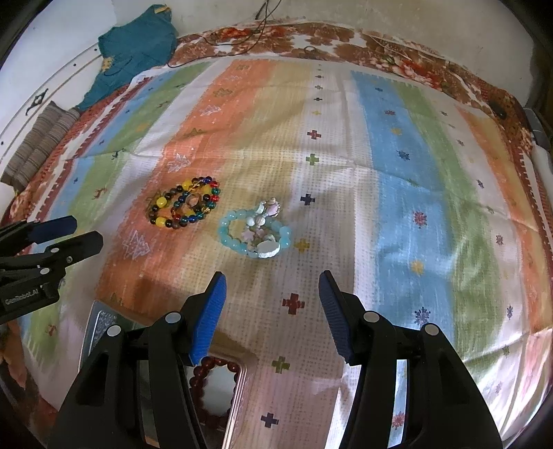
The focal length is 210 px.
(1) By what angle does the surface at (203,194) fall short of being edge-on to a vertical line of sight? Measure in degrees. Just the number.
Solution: 82
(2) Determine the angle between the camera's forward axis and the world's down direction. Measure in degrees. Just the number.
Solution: 27
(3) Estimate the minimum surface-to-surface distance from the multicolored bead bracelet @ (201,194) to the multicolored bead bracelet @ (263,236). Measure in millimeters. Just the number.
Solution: 21
